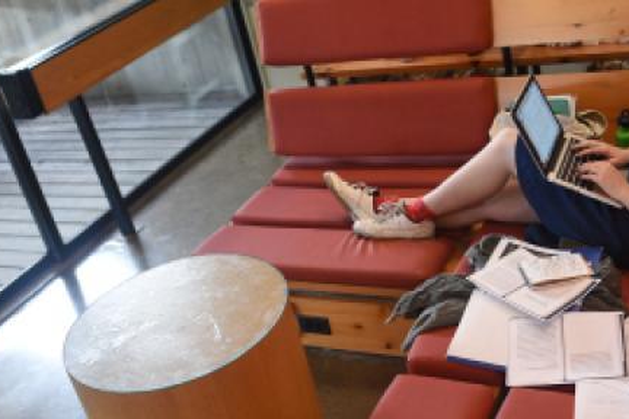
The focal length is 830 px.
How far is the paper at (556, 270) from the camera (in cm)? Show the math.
Opposite edges: (523, 273), (587, 262)
Real size ≈ 16.5 cm
Size in the image = √((587 - 523)² + (273 - 262)²) = 65 px
Distance from the camera = focal length × real size / size in the image = 830 × 16.5 / 65 = 210.7 cm
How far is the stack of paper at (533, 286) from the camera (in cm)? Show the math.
Opposite edges: (468, 279), (600, 279)
Real size ≈ 32.5 cm
Size in the image = 600 - 468 = 132 px
Distance from the camera = focal length × real size / size in the image = 830 × 32.5 / 132 = 204.4 cm
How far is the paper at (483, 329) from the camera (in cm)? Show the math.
Opposite edges: (478, 289), (460, 362)
Real size ≈ 18.0 cm
Size in the image = √((478 - 460)² + (362 - 289)²) = 75 px
Distance from the camera = focal length × real size / size in the image = 830 × 18.0 / 75 = 199.2 cm
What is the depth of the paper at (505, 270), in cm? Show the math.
Opposite edges: (477, 287), (535, 256)
Real size ≈ 16.8 cm
Size in the image = √((535 - 477)² + (287 - 256)²) = 66 px
Distance from the camera = focal length × real size / size in the image = 830 × 16.8 / 66 = 211.3 cm
